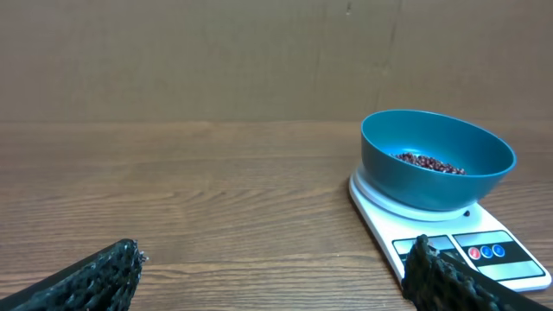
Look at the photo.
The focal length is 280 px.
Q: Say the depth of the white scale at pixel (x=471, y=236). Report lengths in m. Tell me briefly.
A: About 0.308m from the camera.
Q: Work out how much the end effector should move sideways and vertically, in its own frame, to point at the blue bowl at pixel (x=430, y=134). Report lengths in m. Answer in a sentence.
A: Aligning the claw with the blue bowl at pixel (x=430, y=134) in the gripper's frame takes 0.221m to the right and 0.077m down.
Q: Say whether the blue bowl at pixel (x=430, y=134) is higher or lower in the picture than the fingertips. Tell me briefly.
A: The blue bowl at pixel (x=430, y=134) is higher in the picture.
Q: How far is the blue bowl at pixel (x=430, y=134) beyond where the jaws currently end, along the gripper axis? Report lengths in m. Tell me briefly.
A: 0.306m more.
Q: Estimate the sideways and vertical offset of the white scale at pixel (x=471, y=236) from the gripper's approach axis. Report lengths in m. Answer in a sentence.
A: The gripper should go 0.215m to the right and 0.143m down.
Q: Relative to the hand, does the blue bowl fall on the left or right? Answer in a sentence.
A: Pretty sure it's right.
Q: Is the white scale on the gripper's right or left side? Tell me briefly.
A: Right, judging by the image.
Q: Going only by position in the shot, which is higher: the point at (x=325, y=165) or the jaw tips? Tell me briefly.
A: The point at (x=325, y=165) is higher in the shot.
